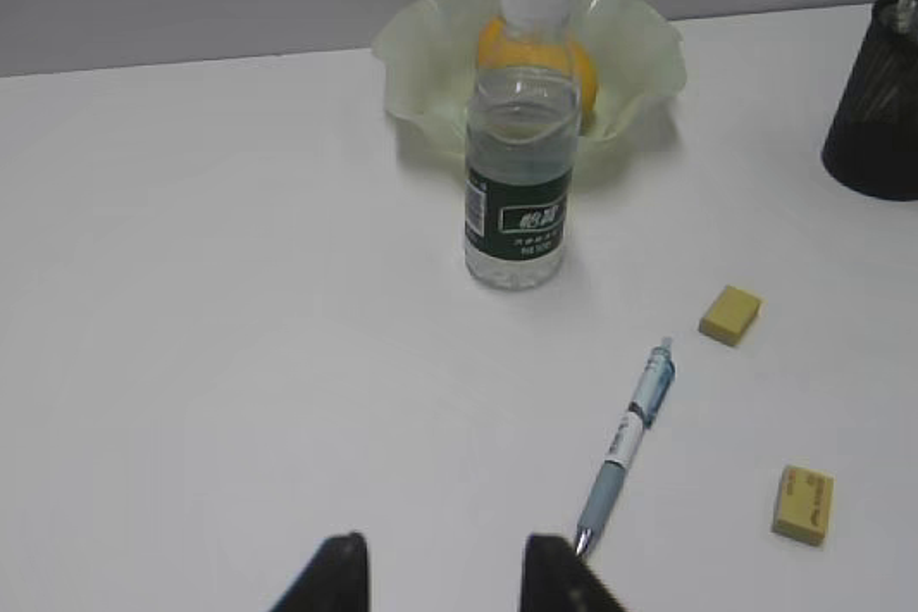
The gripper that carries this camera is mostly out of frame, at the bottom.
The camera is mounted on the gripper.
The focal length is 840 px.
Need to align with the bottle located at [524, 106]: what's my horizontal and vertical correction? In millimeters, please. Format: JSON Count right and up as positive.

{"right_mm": 45, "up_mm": 43}

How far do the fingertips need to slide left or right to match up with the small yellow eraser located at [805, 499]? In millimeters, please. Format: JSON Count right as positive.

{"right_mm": 170}

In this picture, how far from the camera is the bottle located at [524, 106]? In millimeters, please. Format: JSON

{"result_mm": 420}

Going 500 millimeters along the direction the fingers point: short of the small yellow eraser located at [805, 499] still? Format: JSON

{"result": false}

